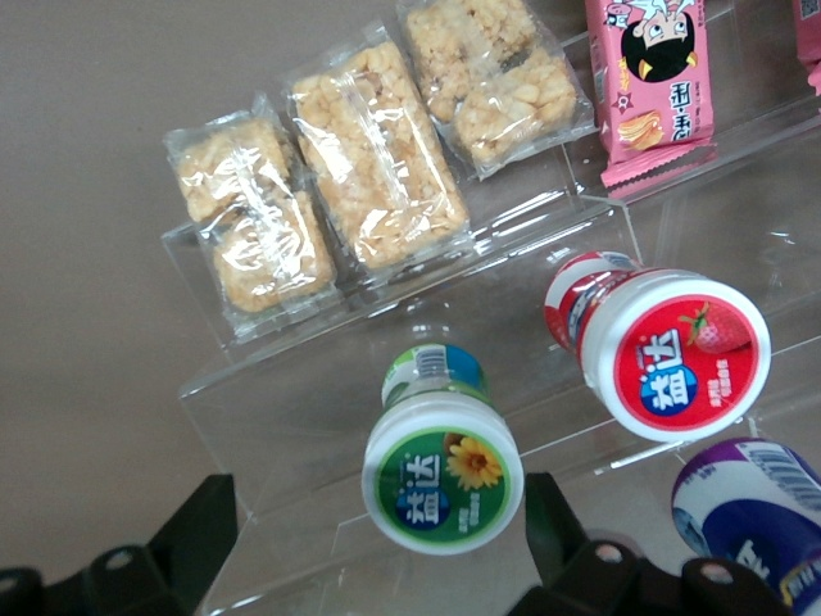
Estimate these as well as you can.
How much approach distance remains between the fingertips and the green gum at x=443, y=469, in centimetres? A rough figure will do. Format: JSON
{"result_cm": 1}

State the lateral offset of the blue-lidded bottle at x=751, y=507 with respect to the gripper tips. Measure in centimetres. A rough figure will do. Format: JSON Positive means right.
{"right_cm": 11}

You're trying to reach the red-lidded bottle at x=674, y=353. Move left or right? Format: JSON
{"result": "right"}

Estimate the vertical offset, in the tool frame, from the end-effector axis to the red-lidded bottle at x=674, y=353. Measure in centimetres. A rough figure will do. Format: JSON Use signs: + is up.
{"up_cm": 4}

The green gum at x=443, y=469 on the left side of the tool? Format: JSON
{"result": false}

